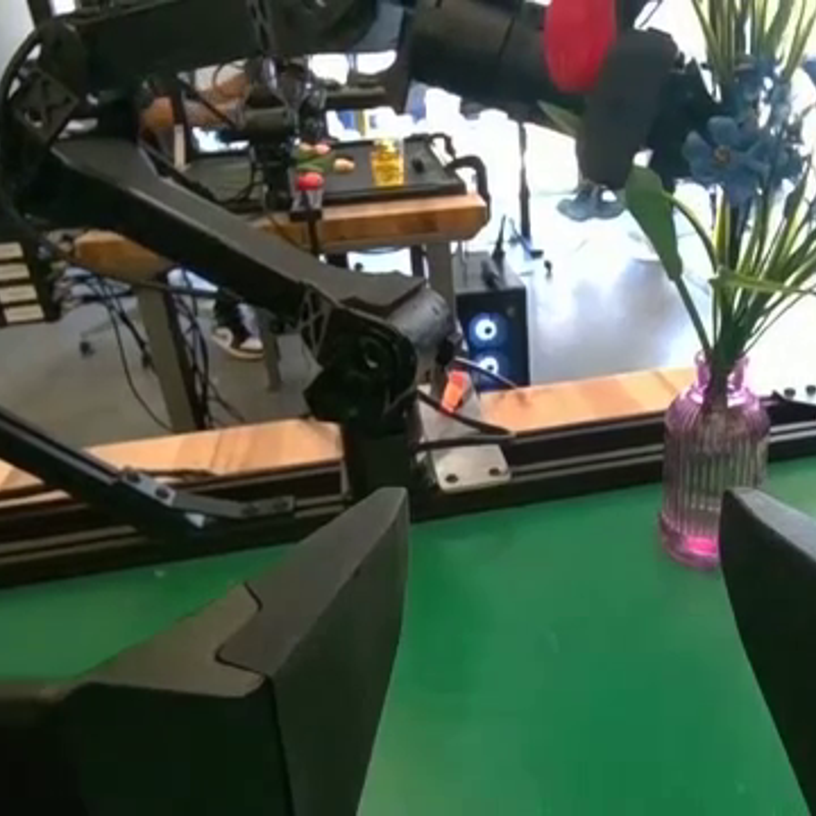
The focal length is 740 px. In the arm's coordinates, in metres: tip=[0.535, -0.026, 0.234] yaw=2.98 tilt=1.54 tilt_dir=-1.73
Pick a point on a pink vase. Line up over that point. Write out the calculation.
Pink vase: pixel (708, 463)
Where the gripper would land: below the image
Error right in the image ≈ 0.096 m
Error up in the image ≈ 0.288 m
Image right, in the arm's axes = (cos(yaw), sin(yaw)) = (cos(2.98), sin(2.98)) = (-0.987, 0.161)
Image up, in the arm's axes = (-sin(yaw), cos(yaw)) = (-0.161, -0.987)
Move = error right · image right + error up · image up = 0.096 · (-0.987, 0.161) + 0.288 · (-0.161, -0.987) = (-0.141, -0.269) m
Target = tip + move = (0.535, -0.026) + (-0.141, -0.269) = (0.394, -0.295) m
Length of the move = √((-0.141)² + (-0.269)²) = 0.304 m
Lined up before moving (within 0.02 m)? 0.304 ≥ 0.02, so no
